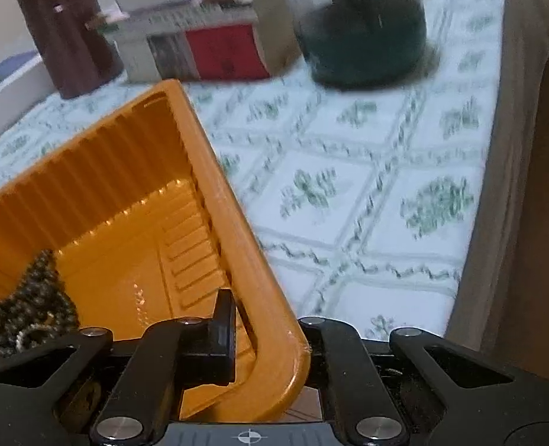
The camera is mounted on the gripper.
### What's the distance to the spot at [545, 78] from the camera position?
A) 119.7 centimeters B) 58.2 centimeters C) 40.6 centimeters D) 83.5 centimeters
A

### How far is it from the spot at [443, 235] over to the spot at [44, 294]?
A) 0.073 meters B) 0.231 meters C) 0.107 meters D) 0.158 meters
B

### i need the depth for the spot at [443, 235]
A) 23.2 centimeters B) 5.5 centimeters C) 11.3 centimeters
A

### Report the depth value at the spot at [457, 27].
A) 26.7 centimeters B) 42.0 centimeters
B

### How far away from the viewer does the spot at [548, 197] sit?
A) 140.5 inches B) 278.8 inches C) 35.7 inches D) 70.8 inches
C

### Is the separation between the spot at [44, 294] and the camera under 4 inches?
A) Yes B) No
B

